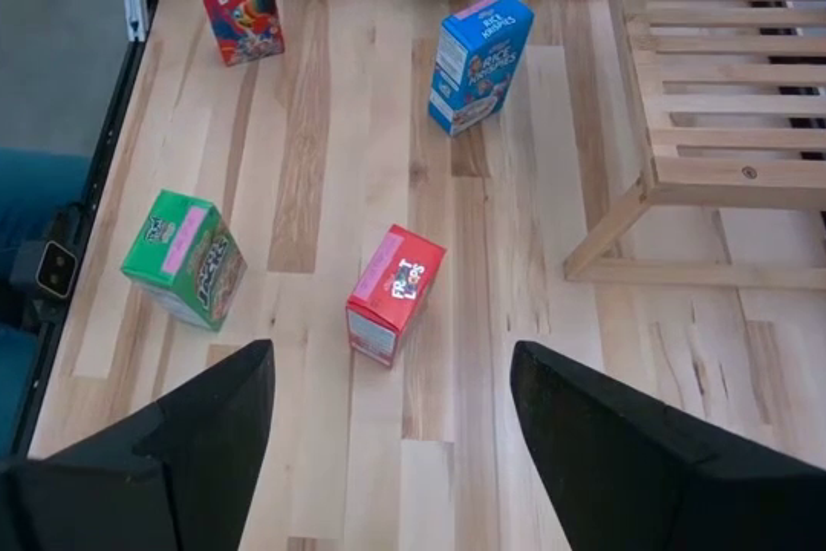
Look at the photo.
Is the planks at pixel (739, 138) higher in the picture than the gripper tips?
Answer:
Yes.
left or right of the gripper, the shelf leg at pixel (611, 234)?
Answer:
Right.
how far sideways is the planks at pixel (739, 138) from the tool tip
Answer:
Right 25 cm.
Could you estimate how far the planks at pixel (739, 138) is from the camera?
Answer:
32 cm.
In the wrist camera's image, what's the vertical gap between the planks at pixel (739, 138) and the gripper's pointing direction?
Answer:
Up 3 cm.
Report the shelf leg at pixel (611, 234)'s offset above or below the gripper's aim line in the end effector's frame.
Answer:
Down 5 cm.
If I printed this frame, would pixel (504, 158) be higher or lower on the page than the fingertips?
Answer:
Higher.
